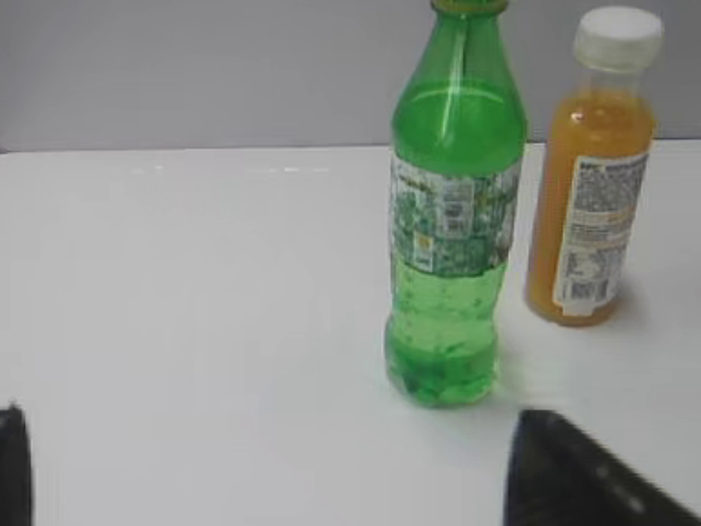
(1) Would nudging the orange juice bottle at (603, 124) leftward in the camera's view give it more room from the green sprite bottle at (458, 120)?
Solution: no
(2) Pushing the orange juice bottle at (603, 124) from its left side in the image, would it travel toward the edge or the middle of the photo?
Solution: the edge
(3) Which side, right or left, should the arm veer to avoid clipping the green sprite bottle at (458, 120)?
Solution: left
